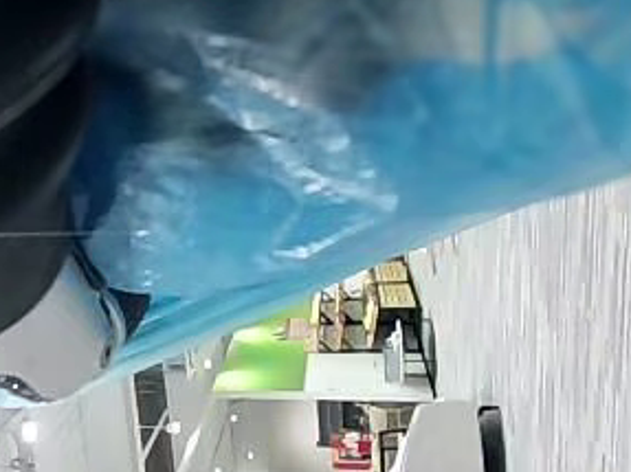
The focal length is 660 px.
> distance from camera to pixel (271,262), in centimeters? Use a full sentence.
Pixel (271,262) has a depth from the camera of 9 centimeters.
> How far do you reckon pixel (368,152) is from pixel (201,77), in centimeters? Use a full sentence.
Going straight from pixel (368,152) to pixel (201,77) covers 2 centimeters.
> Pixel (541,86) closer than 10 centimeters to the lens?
Yes
